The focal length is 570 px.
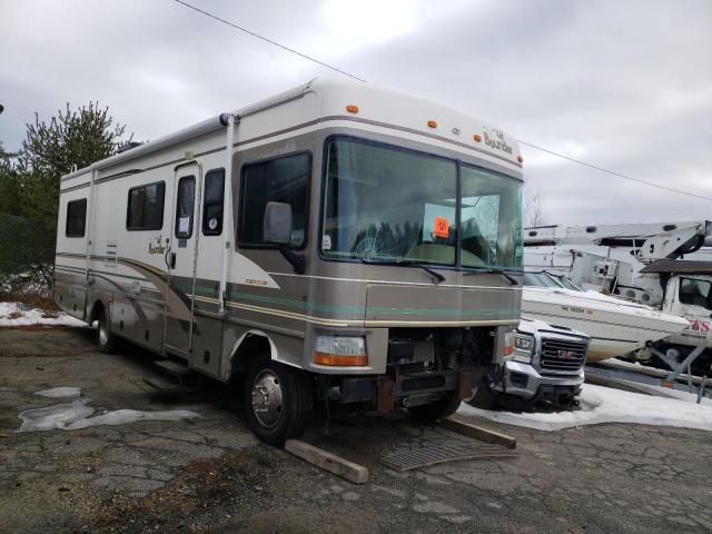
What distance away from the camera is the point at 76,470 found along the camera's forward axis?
4.15 m

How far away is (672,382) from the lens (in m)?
8.90

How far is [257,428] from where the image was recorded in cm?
510

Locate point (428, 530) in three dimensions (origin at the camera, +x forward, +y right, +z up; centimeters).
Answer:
(371, 47, -171)

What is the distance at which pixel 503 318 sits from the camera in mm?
5473

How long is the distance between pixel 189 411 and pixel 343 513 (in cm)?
263

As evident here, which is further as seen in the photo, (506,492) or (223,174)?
(223,174)

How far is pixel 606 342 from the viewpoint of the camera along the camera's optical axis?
10000 mm

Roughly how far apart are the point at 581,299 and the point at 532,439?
477 cm

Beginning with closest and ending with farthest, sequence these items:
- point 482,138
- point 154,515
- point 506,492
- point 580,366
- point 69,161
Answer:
1. point 154,515
2. point 506,492
3. point 482,138
4. point 580,366
5. point 69,161

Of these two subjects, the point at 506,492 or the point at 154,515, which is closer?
the point at 154,515

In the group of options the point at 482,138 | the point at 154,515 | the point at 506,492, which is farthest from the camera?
the point at 482,138

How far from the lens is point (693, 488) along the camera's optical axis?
5.00m

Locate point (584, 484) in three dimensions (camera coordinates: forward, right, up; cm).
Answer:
(485, 194, -184)

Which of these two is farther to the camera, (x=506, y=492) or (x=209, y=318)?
(x=209, y=318)

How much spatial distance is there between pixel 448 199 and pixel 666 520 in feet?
9.74

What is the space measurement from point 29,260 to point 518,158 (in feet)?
39.5

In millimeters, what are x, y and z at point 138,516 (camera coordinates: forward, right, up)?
(3553, -1352, -1552)

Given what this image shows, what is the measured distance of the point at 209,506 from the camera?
3.78 metres

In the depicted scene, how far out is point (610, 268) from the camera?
44.5ft

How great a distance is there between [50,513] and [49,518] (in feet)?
0.23

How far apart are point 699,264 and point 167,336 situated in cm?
1042

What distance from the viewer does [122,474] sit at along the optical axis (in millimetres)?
4152
